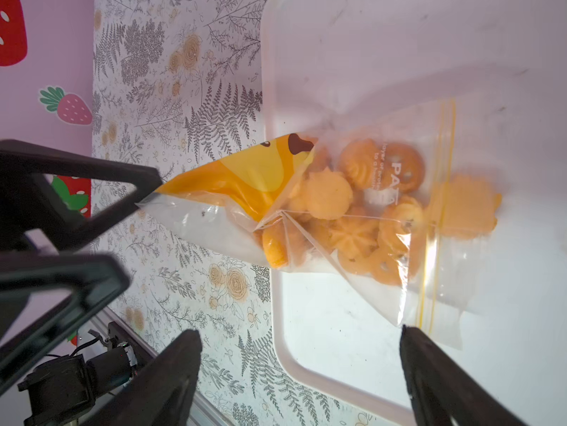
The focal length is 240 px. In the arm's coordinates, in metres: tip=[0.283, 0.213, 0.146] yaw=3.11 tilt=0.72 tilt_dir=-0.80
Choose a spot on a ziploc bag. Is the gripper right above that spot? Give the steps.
Ziploc bag: pixel (331, 236)
Going straight down, the gripper lands at: (376, 279)
Offset right in the picture ~ -0.027 m
Offset up in the picture ~ 0.032 m
Picture right, in the arm's axes = (cos(yaw), sin(yaw)) = (cos(3.11), sin(3.11)) = (-1.000, 0.032)
Picture up, in the arm's axes = (-sin(yaw), cos(yaw)) = (-0.032, -1.000)
Move = offset right * picture right + offset up * picture up = -0.027 * (-1.000, 0.032) + 0.032 * (-0.032, -1.000) = (0.026, -0.033) m
New position = tip + move = (0.283, 0.213) + (0.026, -0.033) = (0.309, 0.180) m
Length of the move = sqrt(0.026**2 + (-0.033)**2) = 0.042 m
Lined up (within 0.02 m)? 0.042 >= 0.02, so no
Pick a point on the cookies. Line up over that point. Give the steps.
Cookies: pixel (327, 192)
Going straight down, the gripper lands at: (376, 279)
Offset right in the picture ~ -0.027 m
Offset up in the picture ~ 0.063 m
Picture right, in the arm's axes = (cos(yaw), sin(yaw)) = (cos(3.11), sin(3.11)) = (-1.000, 0.032)
Picture up, in the arm's axes = (-sin(yaw), cos(yaw)) = (-0.032, -1.000)
Move = offset right * picture right + offset up * picture up = -0.027 * (-1.000, 0.032) + 0.063 * (-0.032, -1.000) = (0.025, -0.064) m
New position = tip + move = (0.283, 0.213) + (0.025, -0.064) = (0.308, 0.149) m
Length of the move = sqrt(0.025**2 + (-0.064)**2) = 0.069 m
Lined up before the move (within 0.02 m)? 0.069 >= 0.02, so no
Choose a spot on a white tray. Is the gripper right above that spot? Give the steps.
White tray: pixel (516, 349)
Going straight down, the gripper lands at: (376, 279)
Offset right in the picture ~ 0.088 m
Offset up in the picture ~ -0.036 m
Picture right, in the arm's axes = (cos(yaw), sin(yaw)) = (cos(3.11), sin(3.11)) = (-1.000, 0.032)
Picture up, in the arm's axes = (-sin(yaw), cos(yaw)) = (-0.032, -1.000)
Move = offset right * picture right + offset up * picture up = 0.088 * (-1.000, 0.032) + (-0.036) * (-0.032, -1.000) = (-0.087, 0.039) m
New position = tip + move = (0.283, 0.213) + (-0.087, 0.039) = (0.196, 0.252) m
Length of the move = sqrt((-0.087)**2 + 0.039**2) = 0.095 m
Lined up (within 0.02 m)? 0.095 >= 0.02, so no
